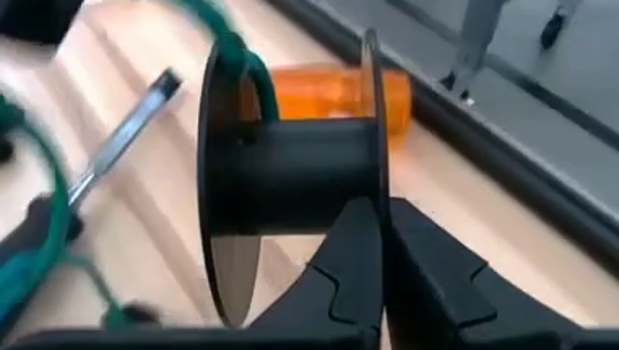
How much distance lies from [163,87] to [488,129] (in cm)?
23.3

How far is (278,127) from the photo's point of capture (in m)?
0.12

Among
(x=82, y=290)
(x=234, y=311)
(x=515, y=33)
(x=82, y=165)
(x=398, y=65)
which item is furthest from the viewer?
(x=515, y=33)

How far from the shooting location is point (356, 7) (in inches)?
75.42

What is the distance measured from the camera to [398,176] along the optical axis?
1.143 ft

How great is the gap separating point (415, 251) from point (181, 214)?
0.27m

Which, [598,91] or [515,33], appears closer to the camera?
[598,91]

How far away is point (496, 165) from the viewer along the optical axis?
1.120 ft

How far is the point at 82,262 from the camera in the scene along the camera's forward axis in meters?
0.30

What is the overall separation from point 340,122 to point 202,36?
36.2 centimetres

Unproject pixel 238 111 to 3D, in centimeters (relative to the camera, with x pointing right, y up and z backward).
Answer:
(-1.7, 1.5, -12.7)

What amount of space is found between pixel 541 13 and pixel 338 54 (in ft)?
5.83

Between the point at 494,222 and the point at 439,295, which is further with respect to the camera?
the point at 494,222

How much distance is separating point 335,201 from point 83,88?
351 mm

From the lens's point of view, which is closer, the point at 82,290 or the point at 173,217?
the point at 82,290

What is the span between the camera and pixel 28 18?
87mm

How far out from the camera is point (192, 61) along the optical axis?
0.43 m

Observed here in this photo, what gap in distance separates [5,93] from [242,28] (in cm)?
19.6

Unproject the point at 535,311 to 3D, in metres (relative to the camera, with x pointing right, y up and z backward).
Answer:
(0.027, -0.016, -0.062)

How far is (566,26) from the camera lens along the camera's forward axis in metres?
1.71

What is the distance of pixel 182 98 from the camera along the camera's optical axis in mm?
401

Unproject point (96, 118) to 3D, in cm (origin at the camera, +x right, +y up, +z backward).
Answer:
(-15.5, 4.2, -38.7)

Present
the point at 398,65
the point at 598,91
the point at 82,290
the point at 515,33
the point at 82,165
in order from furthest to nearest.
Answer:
1. the point at 515,33
2. the point at 598,91
3. the point at 398,65
4. the point at 82,165
5. the point at 82,290
